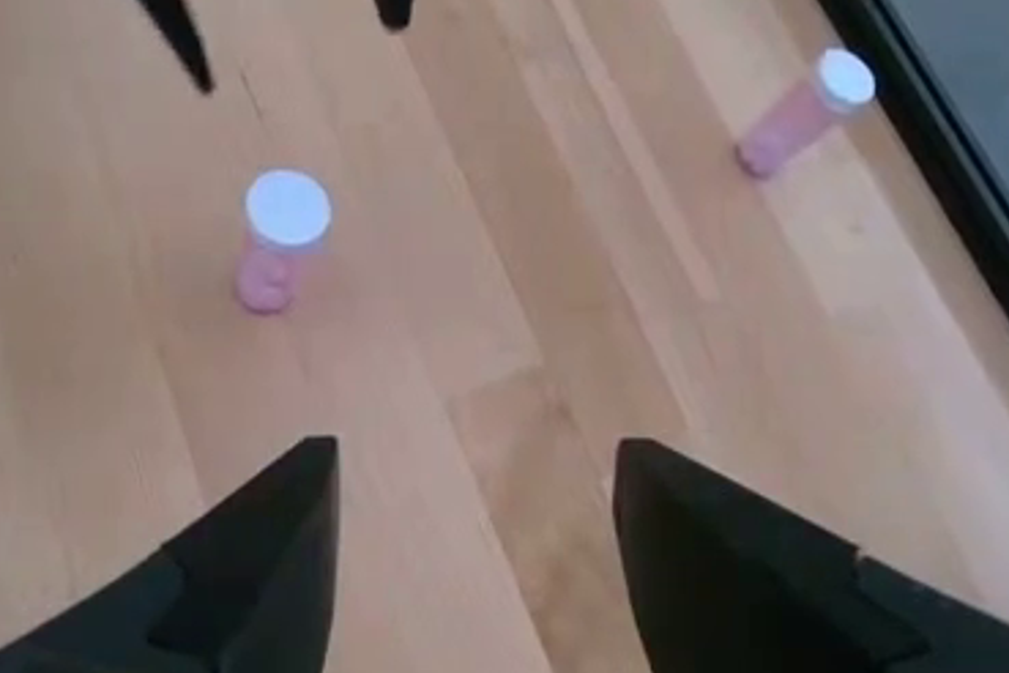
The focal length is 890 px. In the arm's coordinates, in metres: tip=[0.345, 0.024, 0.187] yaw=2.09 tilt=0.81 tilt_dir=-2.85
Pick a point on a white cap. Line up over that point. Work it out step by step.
White cap: pixel (288, 206)
Where the gripper would land: (277, 653)
Error right in the image ~ -0.011 m
Error up in the image ~ 0.125 m
Image right, in the arm's axes = (cos(yaw), sin(yaw)) = (cos(2.09), sin(2.09)) = (-0.496, 0.868)
Image up, in the arm's axes = (-sin(yaw), cos(yaw)) = (-0.868, -0.496)
Move = error right * image right + error up * image up = -0.011 * (-0.496, 0.868) + 0.125 * (-0.868, -0.496) = (-0.103, -0.072) m
New position = tip + move = (0.345, 0.024) + (-0.103, -0.072) = (0.242, -0.048) m
Distance to move = sqrt((-0.103)**2 + (-0.072)**2) = 0.126 m
Lined up before the move (within 0.02 m)? 0.126 >= 0.02, so no
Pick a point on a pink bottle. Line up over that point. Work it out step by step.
Pink bottle: pixel (835, 91)
Where the gripper would land: (277, 653)
Error right in the image ~ 0.206 m
Error up in the image ~ 0.212 m
Image right, in the arm's axes = (cos(yaw), sin(yaw)) = (cos(2.09), sin(2.09)) = (-0.496, 0.868)
Image up, in the arm's axes = (-sin(yaw), cos(yaw)) = (-0.868, -0.496)
Move = error right * image right + error up * image up = 0.206 * (-0.496, 0.868) + 0.212 * (-0.868, -0.496) = (-0.286, 0.074) m
New position = tip + move = (0.345, 0.024) + (-0.286, 0.074) = (0.059, 0.098) m
Distance to move = sqrt((-0.286)**2 + 0.074**2) = 0.295 m
Lined up before the move (within 0.02 m)? 0.295 >= 0.02, so no
